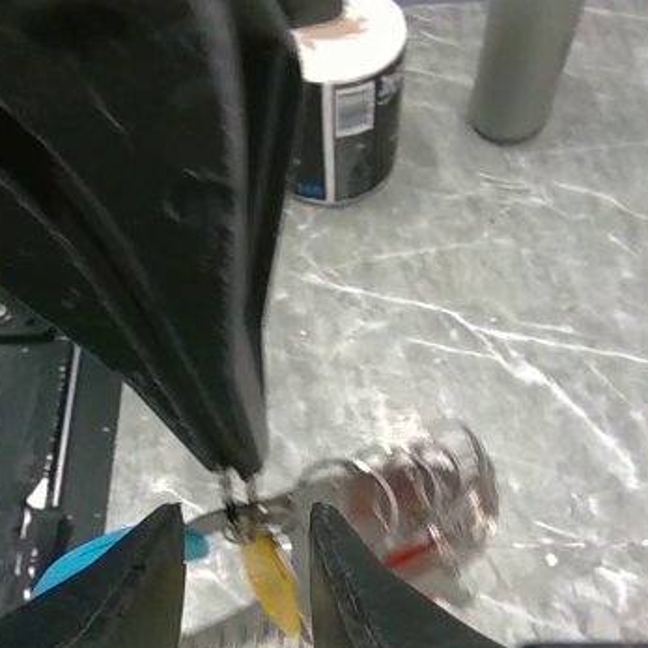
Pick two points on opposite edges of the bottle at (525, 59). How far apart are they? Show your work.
Actual span: about 5.6 cm
Endpoints: (482, 49), (560, 68)
Span in the image = sqrt((560 - 482)^2 + (68 - 49)^2) = 80 px
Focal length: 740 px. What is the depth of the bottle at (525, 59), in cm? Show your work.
Depth = focal length * actual span / span in the image = 740 * 5.6 / 80 = 51.8 cm
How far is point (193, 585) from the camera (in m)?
0.414
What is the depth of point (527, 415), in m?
0.452
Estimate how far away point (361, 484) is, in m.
0.158
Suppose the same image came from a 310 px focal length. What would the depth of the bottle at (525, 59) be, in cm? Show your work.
Depth = focal length * actual span / span in the image = 310 * 5.6 / 80 = 21.7 cm
